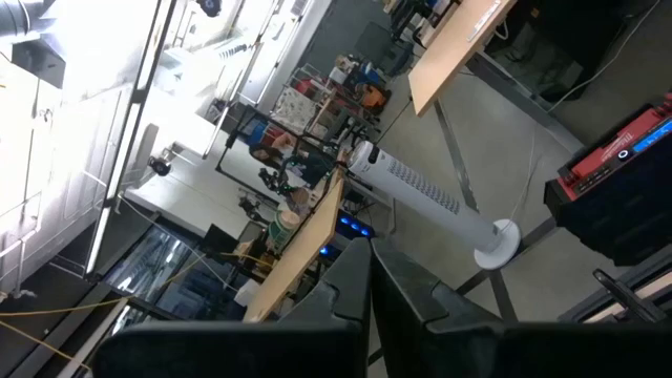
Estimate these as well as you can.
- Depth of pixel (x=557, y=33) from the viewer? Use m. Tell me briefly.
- Depth: 1.75 m.
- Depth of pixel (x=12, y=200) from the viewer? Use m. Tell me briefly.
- Depth: 2.73 m.
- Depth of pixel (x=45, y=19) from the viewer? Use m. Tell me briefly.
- Depth: 1.80 m.
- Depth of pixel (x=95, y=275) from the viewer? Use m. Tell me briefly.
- Depth: 3.54 m.
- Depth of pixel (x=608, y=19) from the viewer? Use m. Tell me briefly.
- Depth: 1.78 m.
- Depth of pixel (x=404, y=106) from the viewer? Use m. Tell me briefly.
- Depth: 4.78 m.
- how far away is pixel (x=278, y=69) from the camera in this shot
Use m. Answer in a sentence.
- That's 4.59 m.
